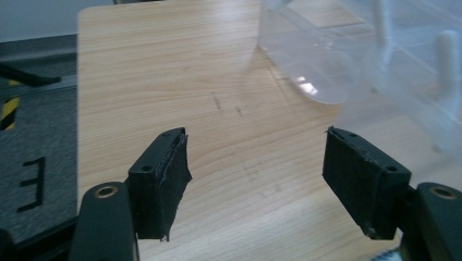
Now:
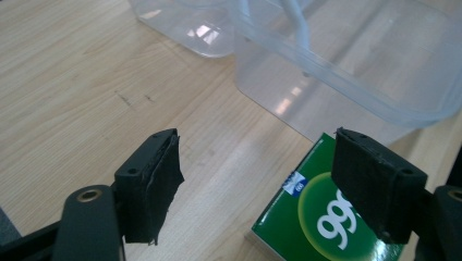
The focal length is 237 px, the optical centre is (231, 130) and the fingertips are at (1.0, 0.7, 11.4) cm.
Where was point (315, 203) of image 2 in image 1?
out of view
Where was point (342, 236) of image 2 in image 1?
out of view
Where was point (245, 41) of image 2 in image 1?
[370, 92]
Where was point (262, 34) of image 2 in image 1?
[399, 90]
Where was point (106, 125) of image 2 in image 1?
[191, 116]
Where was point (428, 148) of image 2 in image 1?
out of view
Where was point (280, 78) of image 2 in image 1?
[395, 145]
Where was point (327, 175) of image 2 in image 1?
out of view
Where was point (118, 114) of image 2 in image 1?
[205, 112]
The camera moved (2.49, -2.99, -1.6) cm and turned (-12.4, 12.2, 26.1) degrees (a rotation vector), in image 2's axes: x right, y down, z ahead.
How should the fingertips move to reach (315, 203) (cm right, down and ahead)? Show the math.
In image 1: out of view, so can't triangulate
Estimated depth ≈ 14.6 cm
Right of the camera = (x - centre x) * depth / focal length = (315 - 231) * 14.6 / 237 = 5.2 cm
Down from the camera = (y - centre y) * depth / focal length = (203 - 130) * 14.6 / 237 = 4.5 cm
Offset = (right, down, depth) - fingertips = (5.2, 4.5, 14.6) - (1.0, 0.7, 11.4) = (4.2, 3.8, 3.2) cm
Is that point where the fingertips would close? no
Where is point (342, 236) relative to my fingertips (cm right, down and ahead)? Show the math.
In image 1: out of view, so can't triangulate
Estimated depth ≈ 13.8 cm
Right of the camera = (x - centre x) * depth / focal length = (342 - 231) * 13.8 / 237 = 6.5 cm
Down from the camera = (y - centre y) * depth / focal length = (236 - 130) * 13.8 / 237 = 6.2 cm
Offset = (right, down, depth) - fingertips = (6.5, 6.2, 13.8) - (1.0, 0.7, 11.4) = (5.5, 5.5, 2.4) cm
Is that point where the fingertips would close? no
